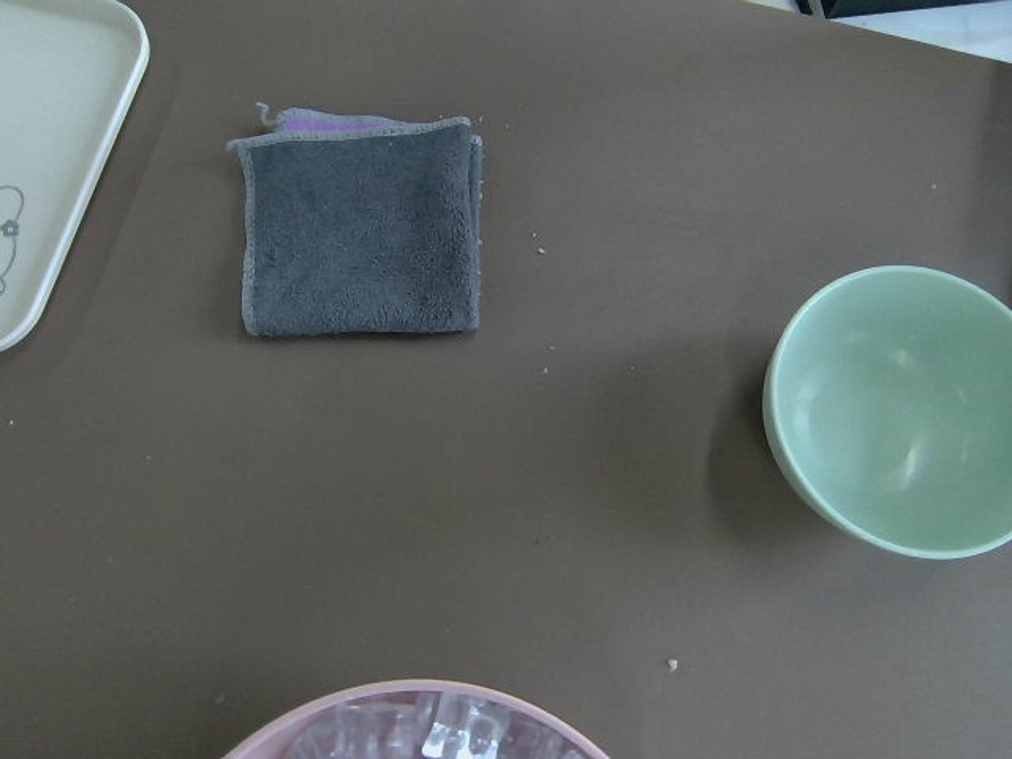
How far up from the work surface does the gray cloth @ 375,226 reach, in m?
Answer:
0.017
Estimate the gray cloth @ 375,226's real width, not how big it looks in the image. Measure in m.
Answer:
0.124
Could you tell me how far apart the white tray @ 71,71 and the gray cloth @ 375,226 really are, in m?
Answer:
0.206
